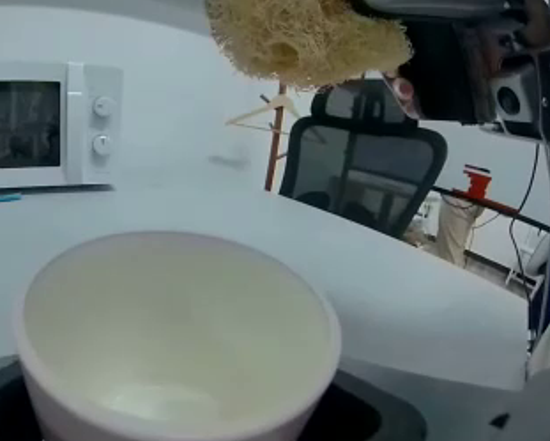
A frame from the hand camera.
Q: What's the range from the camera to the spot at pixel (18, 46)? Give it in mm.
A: about 491 millimetres
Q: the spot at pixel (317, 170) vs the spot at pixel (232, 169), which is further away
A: the spot at pixel (232, 169)
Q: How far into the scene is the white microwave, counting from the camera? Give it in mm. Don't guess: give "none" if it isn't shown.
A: about 296 millimetres
